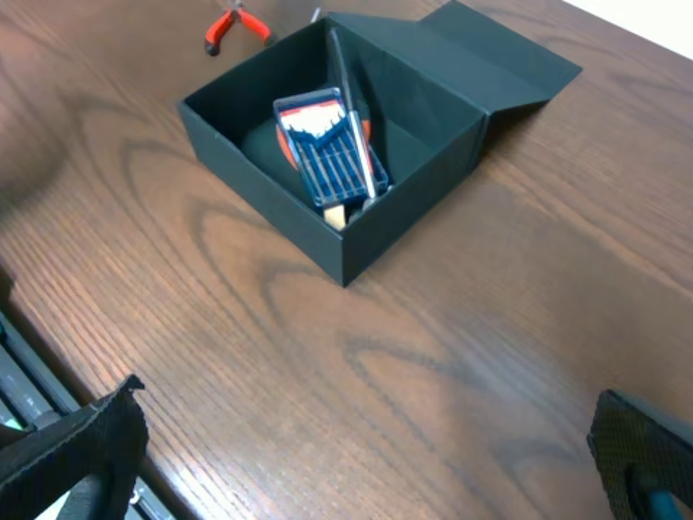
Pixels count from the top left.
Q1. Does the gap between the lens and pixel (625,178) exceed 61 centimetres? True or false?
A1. false

